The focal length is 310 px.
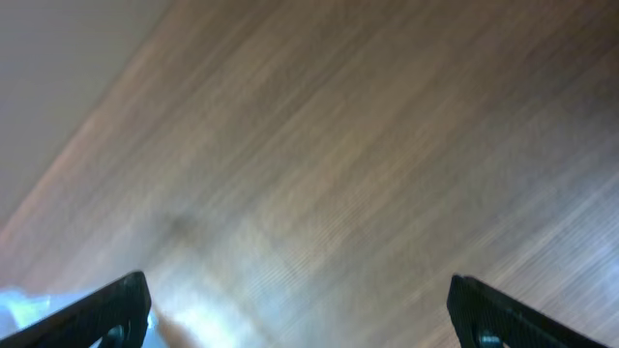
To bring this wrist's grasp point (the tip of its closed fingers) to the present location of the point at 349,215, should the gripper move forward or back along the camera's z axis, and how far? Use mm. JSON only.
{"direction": "forward", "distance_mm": 242}

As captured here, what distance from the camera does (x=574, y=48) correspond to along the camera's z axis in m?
0.294

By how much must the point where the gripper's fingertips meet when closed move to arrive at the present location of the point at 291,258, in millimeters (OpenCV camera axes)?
(-17, 61, 255)

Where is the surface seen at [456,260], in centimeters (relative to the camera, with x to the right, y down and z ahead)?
(14.4, 8.5, 30.1)

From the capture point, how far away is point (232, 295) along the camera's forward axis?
0.365m

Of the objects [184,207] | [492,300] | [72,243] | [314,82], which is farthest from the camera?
[72,243]

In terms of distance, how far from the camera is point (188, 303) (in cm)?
38.1

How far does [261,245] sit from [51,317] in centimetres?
30.2

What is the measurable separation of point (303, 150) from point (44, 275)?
0.430 meters

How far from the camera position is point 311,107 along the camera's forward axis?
1.198 ft

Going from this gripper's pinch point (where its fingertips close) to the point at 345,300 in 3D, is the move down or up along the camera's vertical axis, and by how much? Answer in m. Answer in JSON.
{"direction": "down", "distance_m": 0.098}

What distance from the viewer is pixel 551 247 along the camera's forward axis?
28.0cm

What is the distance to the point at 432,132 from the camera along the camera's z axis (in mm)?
322

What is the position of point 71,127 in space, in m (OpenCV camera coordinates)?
(-0.352, -0.068, 0.464)

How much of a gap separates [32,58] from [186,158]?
212 millimetres

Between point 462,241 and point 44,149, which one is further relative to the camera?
point 44,149

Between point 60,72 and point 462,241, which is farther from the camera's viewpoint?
point 60,72

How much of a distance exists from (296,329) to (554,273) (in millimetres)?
253

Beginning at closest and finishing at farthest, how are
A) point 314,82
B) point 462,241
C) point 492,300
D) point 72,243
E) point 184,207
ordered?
point 492,300
point 462,241
point 314,82
point 184,207
point 72,243

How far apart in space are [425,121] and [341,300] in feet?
0.677

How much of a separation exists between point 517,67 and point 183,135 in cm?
39.1

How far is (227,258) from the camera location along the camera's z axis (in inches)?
14.68

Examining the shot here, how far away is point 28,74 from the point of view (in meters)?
0.381

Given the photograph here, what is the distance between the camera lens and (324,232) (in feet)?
1.124

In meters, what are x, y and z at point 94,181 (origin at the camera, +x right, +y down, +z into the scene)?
(-0.307, 0.012, 0.450)

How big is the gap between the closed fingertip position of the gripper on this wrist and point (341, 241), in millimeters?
247
